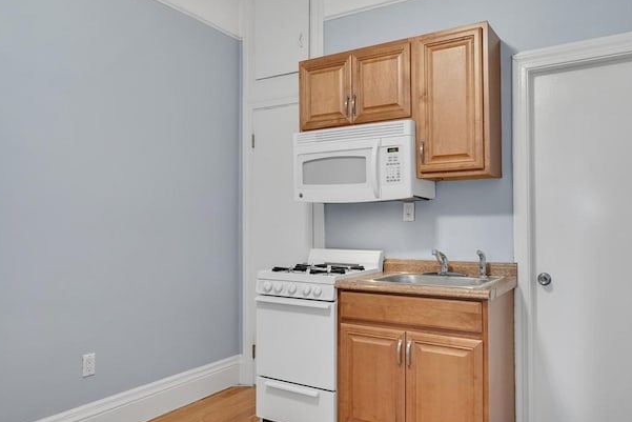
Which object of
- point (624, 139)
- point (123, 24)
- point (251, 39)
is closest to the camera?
point (624, 139)

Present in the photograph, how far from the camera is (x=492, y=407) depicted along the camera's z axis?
211 cm

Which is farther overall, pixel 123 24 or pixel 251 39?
pixel 251 39

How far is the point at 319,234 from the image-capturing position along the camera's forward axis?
325 centimetres

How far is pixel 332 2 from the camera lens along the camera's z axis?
3.25 metres

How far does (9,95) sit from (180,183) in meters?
1.11

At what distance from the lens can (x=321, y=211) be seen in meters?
3.24

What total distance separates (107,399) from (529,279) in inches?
94.2

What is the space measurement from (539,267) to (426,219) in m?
0.67

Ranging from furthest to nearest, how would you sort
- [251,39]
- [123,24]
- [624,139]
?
[251,39]
[123,24]
[624,139]

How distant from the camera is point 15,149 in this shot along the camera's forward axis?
7.60 feet

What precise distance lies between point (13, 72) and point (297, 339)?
6.33ft

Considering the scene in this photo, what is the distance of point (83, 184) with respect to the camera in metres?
2.60

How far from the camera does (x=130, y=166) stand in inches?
113

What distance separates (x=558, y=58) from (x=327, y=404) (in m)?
2.15

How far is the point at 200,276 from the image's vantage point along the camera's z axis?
10.9 ft

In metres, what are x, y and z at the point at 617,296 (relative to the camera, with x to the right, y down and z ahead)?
(1.50, 0.42, 2.35)

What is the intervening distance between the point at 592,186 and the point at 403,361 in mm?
1310

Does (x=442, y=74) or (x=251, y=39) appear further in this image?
(x=251, y=39)

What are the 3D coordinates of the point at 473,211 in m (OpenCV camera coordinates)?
(0.89, 0.00, 2.70)

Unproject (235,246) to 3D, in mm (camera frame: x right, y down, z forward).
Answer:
(-609, 269, 3615)

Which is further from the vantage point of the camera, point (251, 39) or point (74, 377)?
point (251, 39)

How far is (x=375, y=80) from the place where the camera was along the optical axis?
8.81 feet
